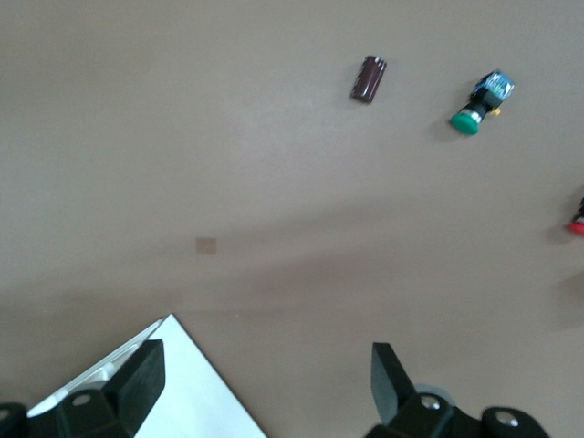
Prompt: distance camera point (525,91)
Response: Around 473 mm.

Prompt: Taking depth into account, what's the distance between point (443,287) and point (525,91)?
Response: Around 293 mm.

Prompt: How far back from the lens is point (100,41)?
Response: Around 471 mm.

Prompt: How far is point (73,216) from where the picture was taken?
Response: Around 510 mm.

Prompt: Depth reading at point (523,187)?
Response: Around 495 mm.

